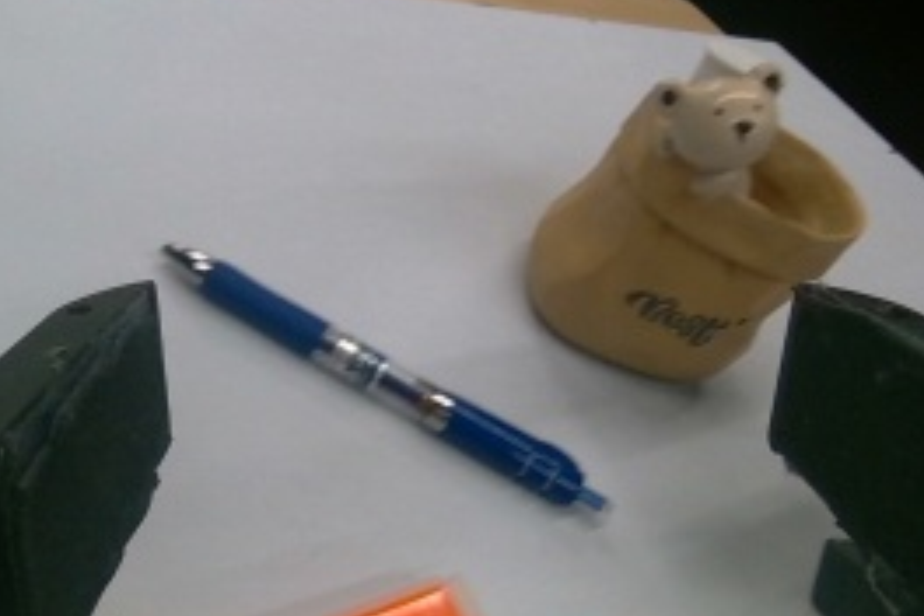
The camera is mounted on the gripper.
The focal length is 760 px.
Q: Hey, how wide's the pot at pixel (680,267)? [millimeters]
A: Best guess: 73 mm.
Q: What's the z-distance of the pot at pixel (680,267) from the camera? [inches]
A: Roughly 9.1 in.
